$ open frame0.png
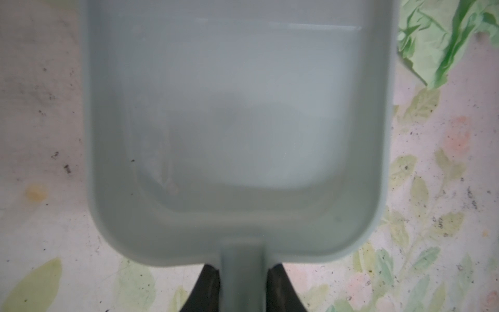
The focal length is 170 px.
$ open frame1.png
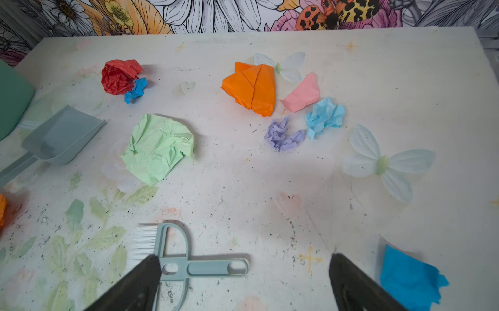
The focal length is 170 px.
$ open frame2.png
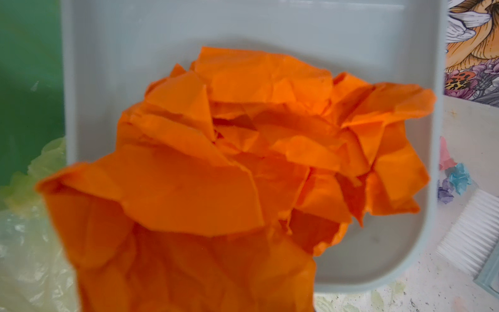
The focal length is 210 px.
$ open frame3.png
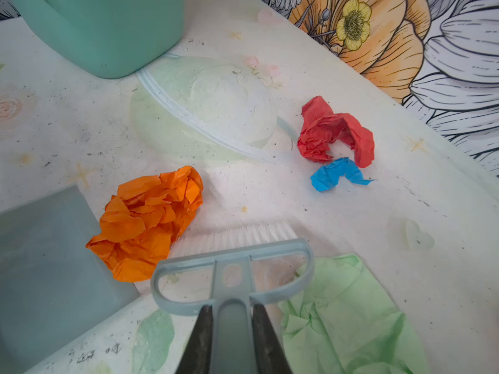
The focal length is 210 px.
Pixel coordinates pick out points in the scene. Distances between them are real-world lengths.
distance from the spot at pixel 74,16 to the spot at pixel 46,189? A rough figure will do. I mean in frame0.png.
Approximately 11cm
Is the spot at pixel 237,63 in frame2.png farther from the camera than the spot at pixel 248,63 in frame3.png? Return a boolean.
False
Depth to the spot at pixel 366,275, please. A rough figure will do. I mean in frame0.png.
Approximately 18cm
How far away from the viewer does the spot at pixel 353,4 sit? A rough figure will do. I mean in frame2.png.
Approximately 9cm
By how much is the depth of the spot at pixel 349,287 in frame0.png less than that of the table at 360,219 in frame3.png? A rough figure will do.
7cm
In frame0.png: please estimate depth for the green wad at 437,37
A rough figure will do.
Approximately 16cm
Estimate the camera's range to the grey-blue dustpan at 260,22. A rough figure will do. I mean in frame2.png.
Approximately 9cm
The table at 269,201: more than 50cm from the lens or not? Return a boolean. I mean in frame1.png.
False
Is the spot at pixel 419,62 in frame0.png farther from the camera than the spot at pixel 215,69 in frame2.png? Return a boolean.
True
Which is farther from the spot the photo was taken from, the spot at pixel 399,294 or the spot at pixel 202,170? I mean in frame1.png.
The spot at pixel 202,170
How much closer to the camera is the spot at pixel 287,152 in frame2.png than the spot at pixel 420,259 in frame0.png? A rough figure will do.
12cm
